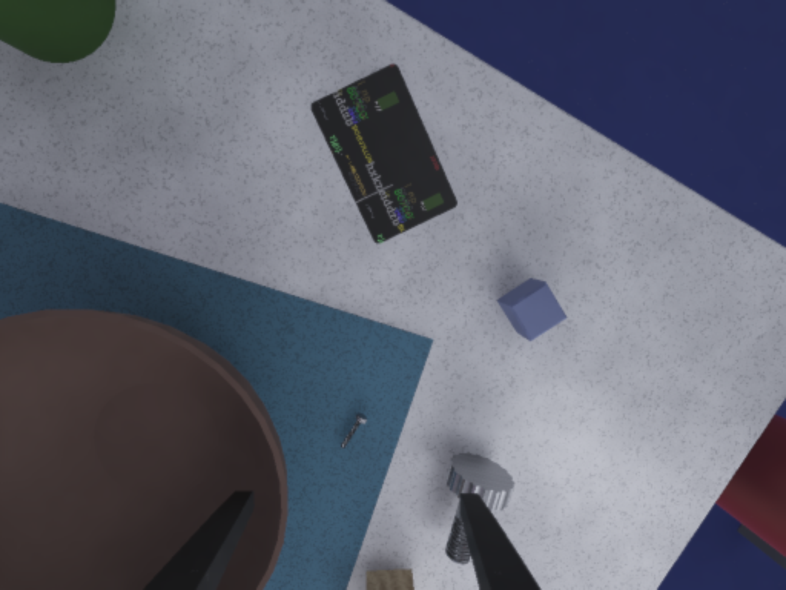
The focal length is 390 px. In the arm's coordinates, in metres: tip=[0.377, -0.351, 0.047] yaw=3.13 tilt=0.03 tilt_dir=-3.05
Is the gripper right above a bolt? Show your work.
Bolt: pixel (353, 429)
Spot straight below the gripper: (364, 406)
Offset right in the image: about -0.006 m
Offset up in the image: about -0.013 m
Image right, in the arm's axes = (cos(yaw), sin(yaw)) = (cos(3.13), sin(3.13)) = (-1.000, 0.012)
Image up, in the arm's axes = (-sin(yaw), cos(yaw)) = (-0.012, -1.000)
Move = offset right * image right + offset up * image up = -0.006 * (-1.000, 0.012) + (-0.013) * (-0.012, -1.000) = (0.006, 0.013) m
New position = tip + move = (0.377, -0.351) + (0.006, 0.013) = (0.383, -0.338) m
Distance to move = sqrt(0.006^2 + 0.013^2) = 0.014 m
Lined up (within 0.02 m)? 0.014 < 0.02, so yes
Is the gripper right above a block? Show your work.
Block: pixel (531, 309)
Spot straight below the gripper: (364, 406)
Offset right in the image: about 0.091 m
Offset up in the image: about 0.066 m
Image right, in the arm's axes = (cos(yaw), sin(yaw)) = (cos(3.13), sin(3.13)) = (-1.000, 0.012)
Image up, in the arm's axes = (-sin(yaw), cos(yaw)) = (-0.012, -1.000)
Move = offset right * image right + offset up * image up = 0.091 * (-1.000, 0.012) + 0.066 * (-0.012, -1.000) = (-0.092, -0.065) m
New position = tip + move = (0.377, -0.351) + (-0.092, -0.065) = (0.285, -0.416) m
Distance to move = sqrt((-0.092)^2 + (-0.065)^2) = 0.113 m
Lined up (within 0.02 m)? 0.113 >= 0.02, so no
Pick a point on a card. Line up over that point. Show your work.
Card: pixel (384, 154)
Spot straight below the gripper: (364, 406)
Offset right in the image: about 0.009 m
Offset up in the image: about 0.150 m
Image right, in the arm's axes = (cos(yaw), sin(yaw)) = (cos(3.13), sin(3.13)) = (-1.000, 0.012)
Image up, in the arm's axes = (-sin(yaw), cos(yaw)) = (-0.012, -1.000)
Move = offset right * image right + offset up * image up = 0.009 * (-1.000, 0.012) + 0.150 * (-0.012, -1.000) = (-0.011, -0.150) m
New position = tip + move = (0.377, -0.351) + (-0.011, -0.150) = (0.366, -0.501) m
Distance to move = sqrt((-0.011)^2 + (-0.150)^2) = 0.150 m
Lined up before the move (within 0.02 m)? 0.150 >= 0.02, so no
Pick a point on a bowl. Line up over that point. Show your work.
Bowl: pixel (126, 454)
Spot straight below the gripper: (364, 406)
Offset right in the image: about -0.142 m
Offset up in the image: about -0.029 m
Image right, in the arm's axes = (cos(yaw), sin(yaw)) = (cos(3.13), sin(3.13)) = (-1.000, 0.012)
Image up, in the arm's axes = (-sin(yaw), cos(yaw)) = (-0.012, -1.000)
Move = offset right * image right + offset up * image up = -0.142 * (-1.000, 0.012) + (-0.029) * (-0.012, -1.000) = (0.142, 0.027) m
New position = tip + move = (0.377, -0.351) + (0.142, 0.027) = (0.519, -0.324) m
Distance to move = sqrt(0.142^2 + 0.027^2) = 0.145 m
Lined up before the move (within 0.02 m)? 0.145 >= 0.02, so no
